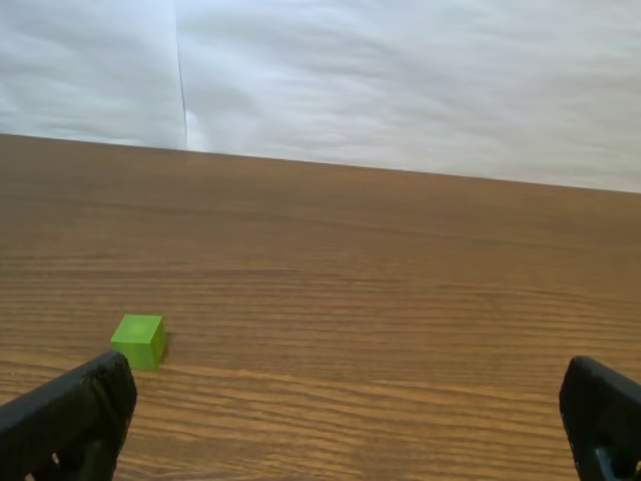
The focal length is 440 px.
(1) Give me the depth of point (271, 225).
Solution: Looks like 48.9 cm.
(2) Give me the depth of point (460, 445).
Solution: Looks like 27.0 cm.
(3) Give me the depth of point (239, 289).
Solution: Looks like 39.3 cm.
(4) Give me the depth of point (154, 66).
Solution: Looks like 58.6 cm.
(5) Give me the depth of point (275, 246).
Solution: Looks like 45.4 cm.
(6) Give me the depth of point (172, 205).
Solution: Looks like 51.3 cm.
